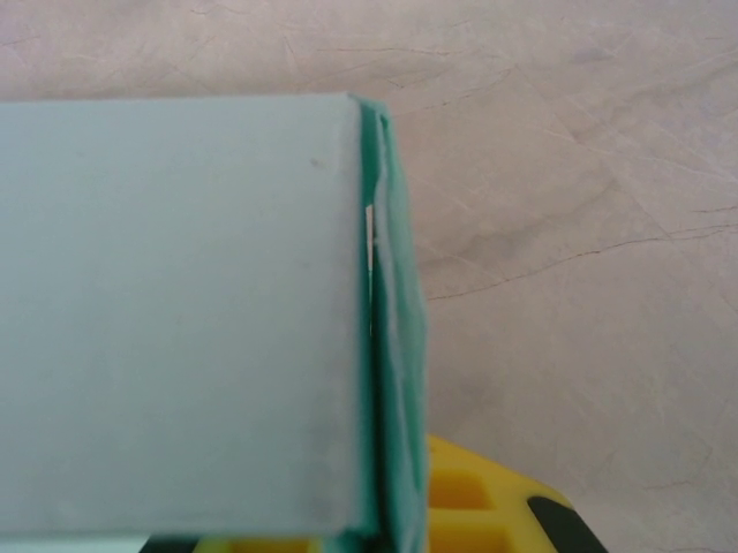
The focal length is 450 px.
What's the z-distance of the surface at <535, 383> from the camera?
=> Maybe 14.2 cm.
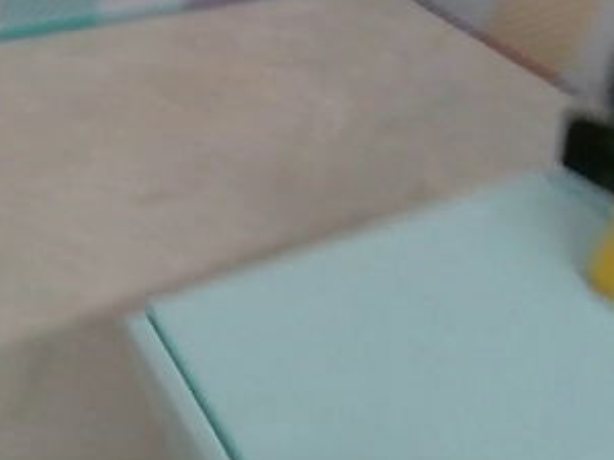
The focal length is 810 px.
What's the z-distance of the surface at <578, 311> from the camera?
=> Maybe 22.8 cm.
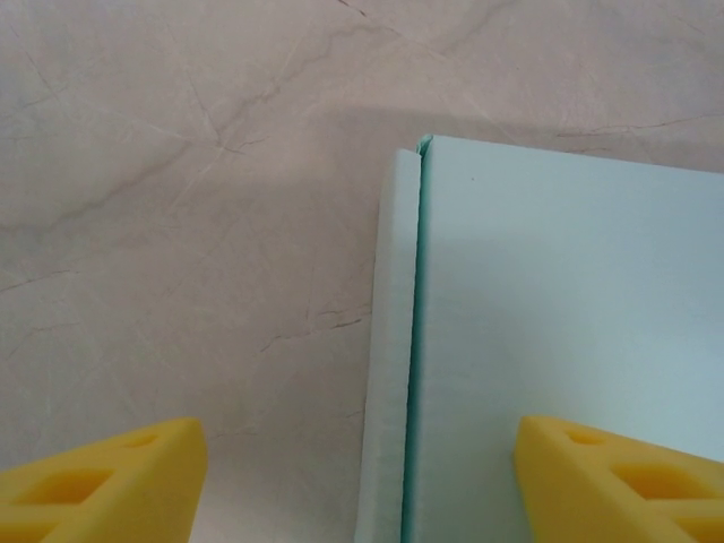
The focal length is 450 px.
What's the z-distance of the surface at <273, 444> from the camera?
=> Maybe 13.2 cm.
